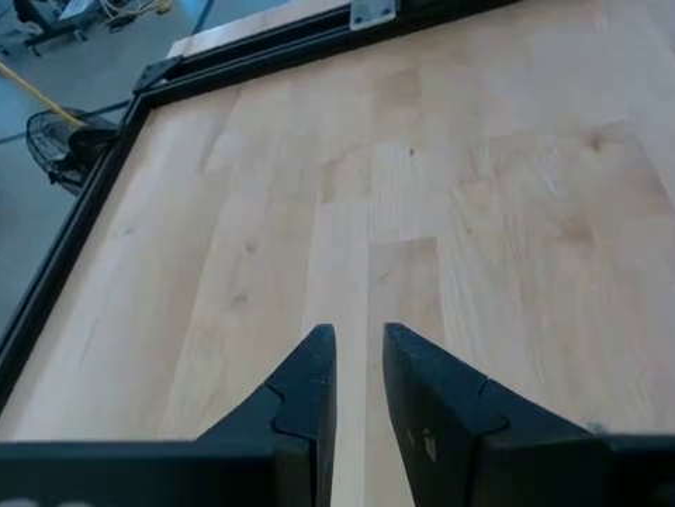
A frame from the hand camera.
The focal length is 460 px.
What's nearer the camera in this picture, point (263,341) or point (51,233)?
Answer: point (263,341)
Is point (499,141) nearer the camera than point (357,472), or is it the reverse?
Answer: point (357,472)
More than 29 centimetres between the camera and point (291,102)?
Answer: Yes.
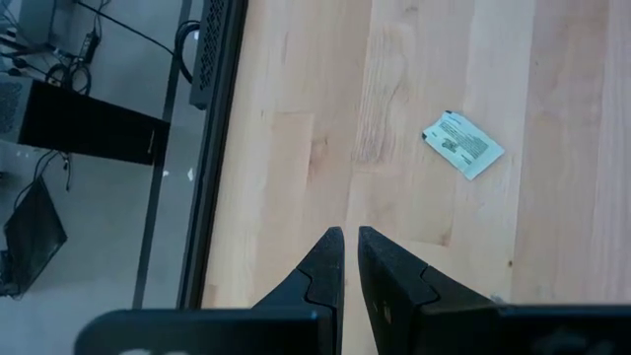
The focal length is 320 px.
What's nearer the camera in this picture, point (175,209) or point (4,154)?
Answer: point (175,209)
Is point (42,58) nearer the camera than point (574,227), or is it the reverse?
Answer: point (574,227)
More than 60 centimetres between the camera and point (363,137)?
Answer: No.
